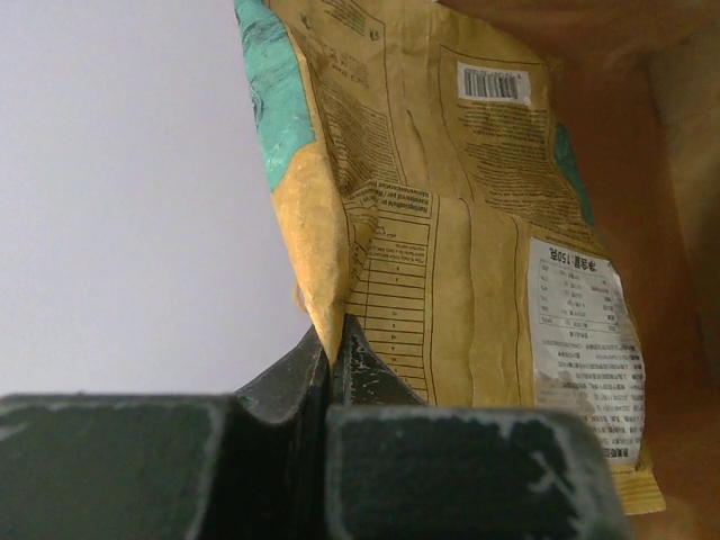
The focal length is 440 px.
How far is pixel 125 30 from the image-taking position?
1.101 ft

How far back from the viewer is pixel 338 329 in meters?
0.12

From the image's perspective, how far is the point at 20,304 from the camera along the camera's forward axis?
36.6 centimetres

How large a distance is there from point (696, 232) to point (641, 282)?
71 millimetres

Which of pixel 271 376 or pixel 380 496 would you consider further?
pixel 271 376

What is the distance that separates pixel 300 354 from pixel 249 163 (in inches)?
13.30

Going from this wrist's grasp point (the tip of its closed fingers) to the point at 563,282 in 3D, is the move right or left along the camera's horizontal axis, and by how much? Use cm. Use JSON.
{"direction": "right", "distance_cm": 9.5}

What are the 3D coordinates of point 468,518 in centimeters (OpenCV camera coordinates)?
(0.8, 1.7, 3.0)

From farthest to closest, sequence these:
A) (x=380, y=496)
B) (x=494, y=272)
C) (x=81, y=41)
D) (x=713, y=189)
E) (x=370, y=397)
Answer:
1. (x=713, y=189)
2. (x=81, y=41)
3. (x=494, y=272)
4. (x=370, y=397)
5. (x=380, y=496)

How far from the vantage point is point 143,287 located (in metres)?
0.39

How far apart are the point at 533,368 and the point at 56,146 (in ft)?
1.22

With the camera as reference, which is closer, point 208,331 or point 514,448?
point 514,448

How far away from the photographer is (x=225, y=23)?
364mm

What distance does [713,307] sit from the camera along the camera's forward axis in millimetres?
378

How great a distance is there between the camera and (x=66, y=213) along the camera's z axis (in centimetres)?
35.8

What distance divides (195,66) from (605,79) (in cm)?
34.4

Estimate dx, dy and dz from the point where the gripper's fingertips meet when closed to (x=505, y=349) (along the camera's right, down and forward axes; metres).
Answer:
(0.059, 0.012, 0.030)

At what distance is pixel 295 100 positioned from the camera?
5.21 inches

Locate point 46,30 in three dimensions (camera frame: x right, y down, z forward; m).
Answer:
(-0.225, -0.175, 0.315)

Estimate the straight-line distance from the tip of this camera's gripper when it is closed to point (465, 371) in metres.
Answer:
0.05

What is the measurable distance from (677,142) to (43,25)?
0.52 m

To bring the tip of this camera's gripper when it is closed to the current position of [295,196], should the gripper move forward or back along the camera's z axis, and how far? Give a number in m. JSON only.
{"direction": "back", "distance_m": 0.026}

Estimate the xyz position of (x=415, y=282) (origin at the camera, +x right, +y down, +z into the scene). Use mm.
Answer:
(22, 4, 170)

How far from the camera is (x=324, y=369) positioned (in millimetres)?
105

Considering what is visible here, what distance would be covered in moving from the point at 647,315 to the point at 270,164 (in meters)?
0.37

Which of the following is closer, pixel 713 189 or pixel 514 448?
pixel 514 448

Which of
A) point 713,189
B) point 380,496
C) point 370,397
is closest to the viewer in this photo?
point 380,496
